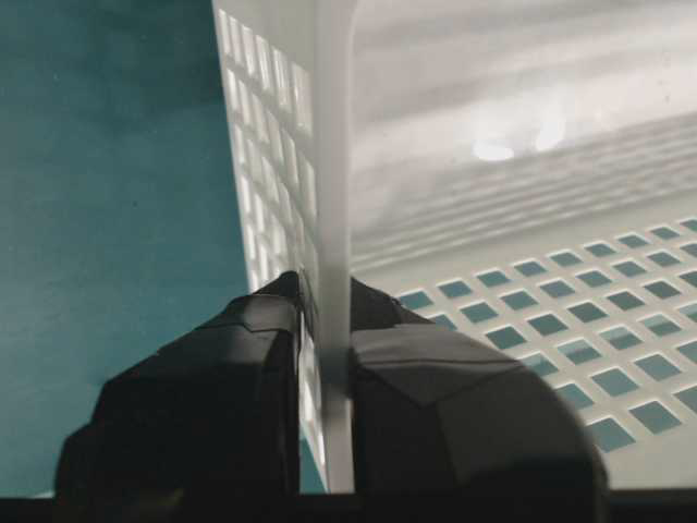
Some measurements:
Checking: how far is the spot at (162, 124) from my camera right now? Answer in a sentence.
The camera is separated from the spot at (162, 124) by 20.2 cm.

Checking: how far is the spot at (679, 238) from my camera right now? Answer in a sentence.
The camera is separated from the spot at (679, 238) by 26.0 cm.

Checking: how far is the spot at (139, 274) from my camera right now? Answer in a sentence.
The camera is separated from the spot at (139, 274) by 21.9 cm.

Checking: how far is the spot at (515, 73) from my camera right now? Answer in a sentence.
The camera is separated from the spot at (515, 73) by 23.5 cm.

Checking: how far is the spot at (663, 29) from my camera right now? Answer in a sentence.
The camera is separated from the spot at (663, 29) by 25.0 cm.

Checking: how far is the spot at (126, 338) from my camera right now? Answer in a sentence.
The camera is separated from the spot at (126, 338) by 22.6 cm.

